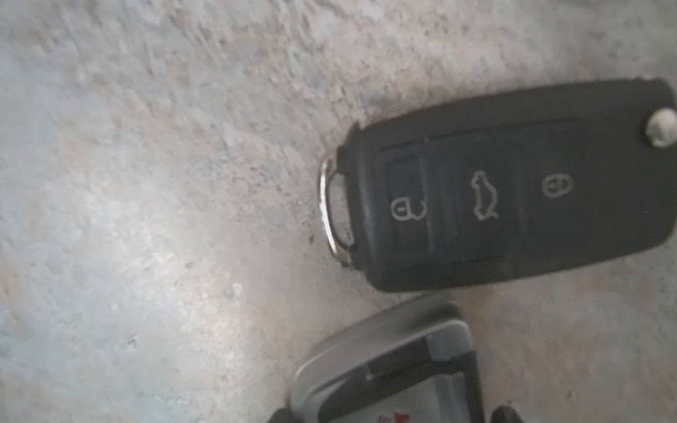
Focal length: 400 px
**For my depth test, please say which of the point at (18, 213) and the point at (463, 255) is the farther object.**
the point at (18, 213)

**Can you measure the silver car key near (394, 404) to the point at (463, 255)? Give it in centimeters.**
about 3.4 centimeters

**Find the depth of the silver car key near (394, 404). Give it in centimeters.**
about 8.6 centimeters

